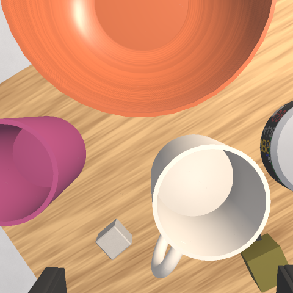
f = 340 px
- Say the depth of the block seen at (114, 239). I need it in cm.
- 29.8cm
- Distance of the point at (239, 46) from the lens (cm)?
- 26.0cm
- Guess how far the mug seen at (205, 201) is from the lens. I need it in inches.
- 12.3in
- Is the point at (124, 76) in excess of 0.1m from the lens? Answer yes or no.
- Yes
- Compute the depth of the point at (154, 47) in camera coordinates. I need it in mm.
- 298mm
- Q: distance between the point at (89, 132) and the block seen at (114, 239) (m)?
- 0.097m
